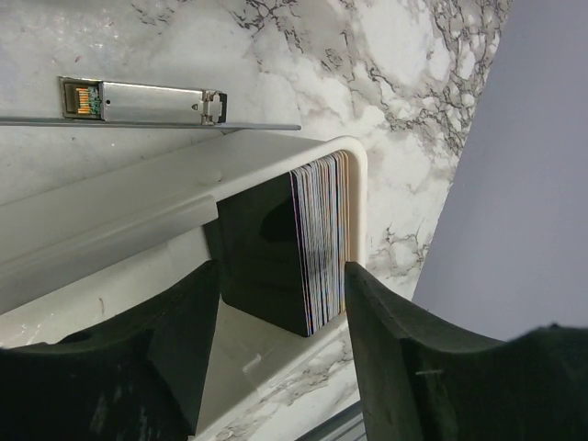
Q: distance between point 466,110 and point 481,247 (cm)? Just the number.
13.2

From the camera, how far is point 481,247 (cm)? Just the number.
35.0

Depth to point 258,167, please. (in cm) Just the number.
11.5

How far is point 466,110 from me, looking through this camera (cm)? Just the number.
31.3

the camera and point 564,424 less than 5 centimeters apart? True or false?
True.

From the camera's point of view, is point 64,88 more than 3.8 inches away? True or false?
True.

